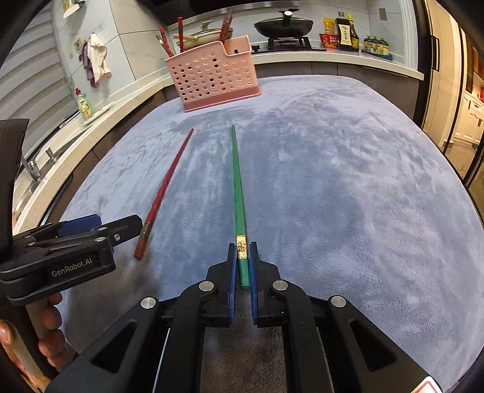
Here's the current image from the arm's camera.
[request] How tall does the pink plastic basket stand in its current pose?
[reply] 130 mm
